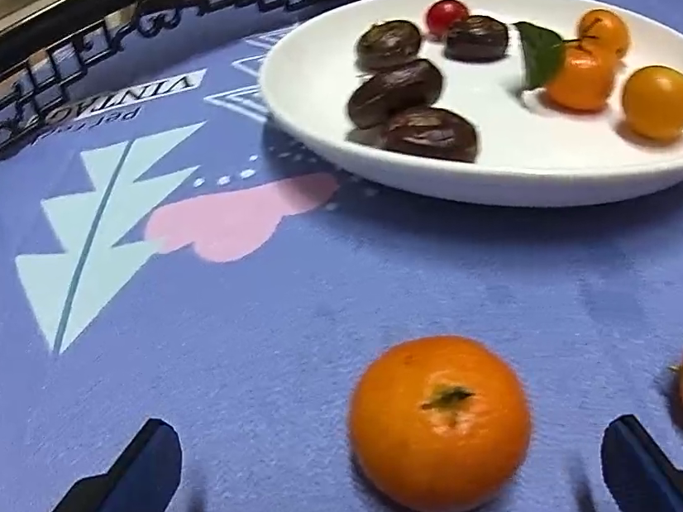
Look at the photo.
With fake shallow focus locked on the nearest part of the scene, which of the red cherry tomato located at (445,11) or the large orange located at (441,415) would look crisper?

the large orange

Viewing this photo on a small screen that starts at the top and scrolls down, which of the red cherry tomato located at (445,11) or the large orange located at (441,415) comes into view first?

the red cherry tomato

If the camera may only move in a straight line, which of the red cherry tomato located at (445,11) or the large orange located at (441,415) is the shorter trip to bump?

the large orange

